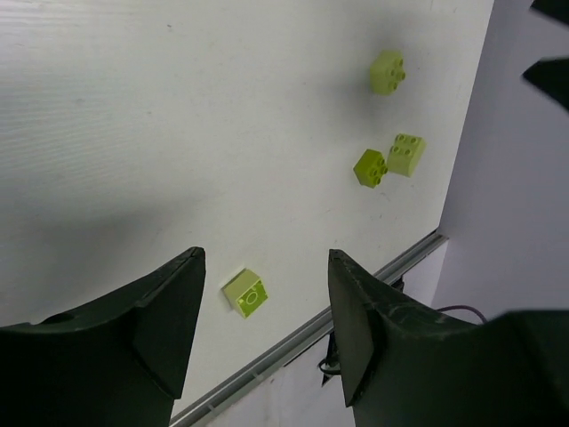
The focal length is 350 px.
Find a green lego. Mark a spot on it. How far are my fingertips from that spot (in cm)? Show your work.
Where the fingertips would meet: at (265, 256), depth ≈ 14.9 cm
Green lego: at (386, 70), depth ≈ 35.1 cm
Ahead = object depth - fingertip depth = 35.1 - 14.9 = 20.2 cm
Right of the fingertips ≈ 11.5 cm
Down from the fingertips ≈ -16.5 cm
Distance = sqrt(ahead^2 + right^2 + down^2) = sqrt(20.2^2 + 11.5^2 + (-16.5)^2) = 28.5 cm
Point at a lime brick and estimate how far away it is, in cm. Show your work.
Position in the image: (370, 168)
Edges: (360, 183), (381, 154)
Apparent span = sqrt((381 - 360)^2 + (183 - 154)^2) = 36 px
True span ≈ 4.2 cm
Depth = focal length * true span / apparent span = 350 * 4.2 / 36 = 40.8 cm
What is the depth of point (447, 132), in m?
0.550
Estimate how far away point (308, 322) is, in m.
0.461
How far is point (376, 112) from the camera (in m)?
0.396
